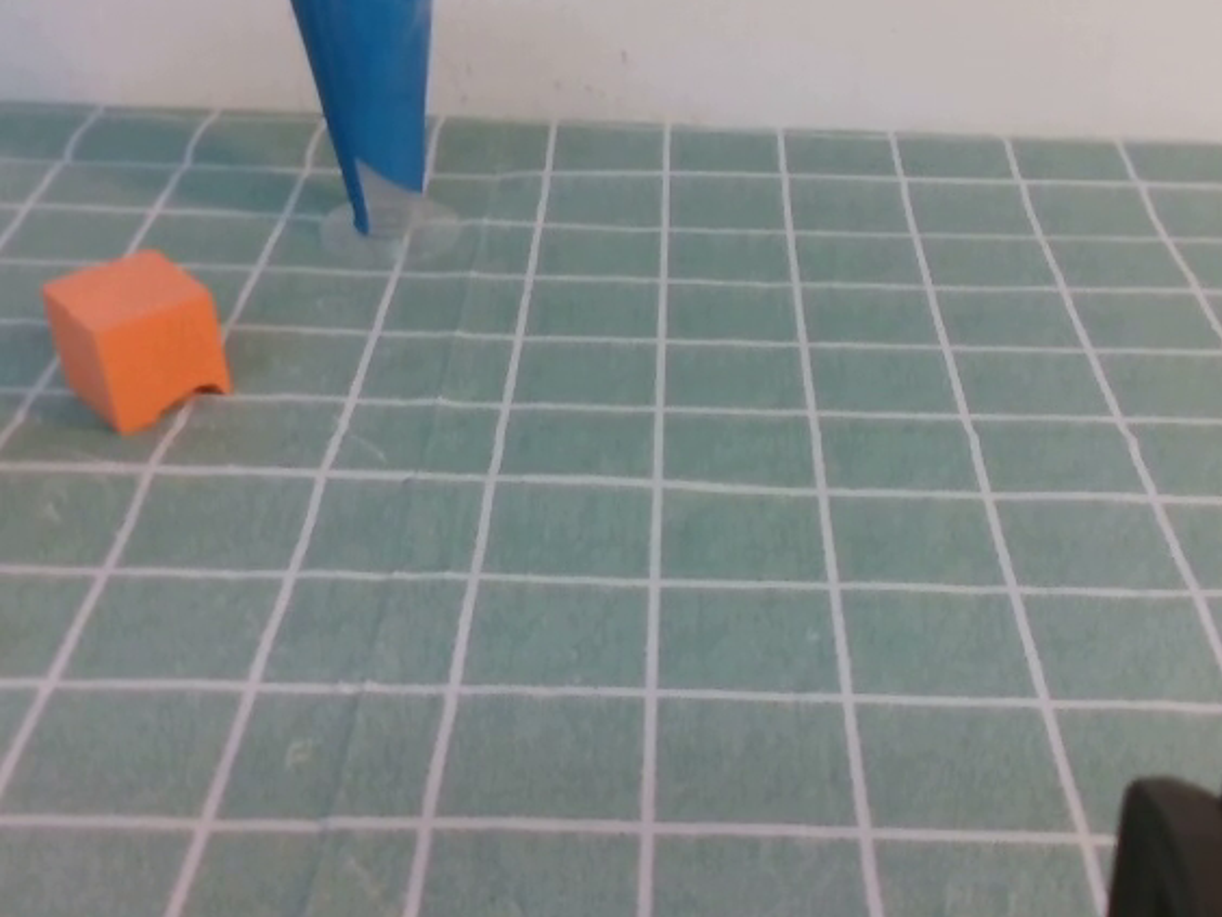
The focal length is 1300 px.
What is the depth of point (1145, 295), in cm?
50.1
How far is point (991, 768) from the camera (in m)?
0.32
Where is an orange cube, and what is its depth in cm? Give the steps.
Pixel: (133, 319)
Opposite edges: (64, 365), (216, 314)
Apparent size = sqrt((216 - 64)^2 + (365 - 314)^2) = 160 px
True size: about 4.7 cm
Distance from the camera = focal length * true size / apparent size = 1300 * 4.7 / 160 = 38.2 cm
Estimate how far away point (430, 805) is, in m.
0.31
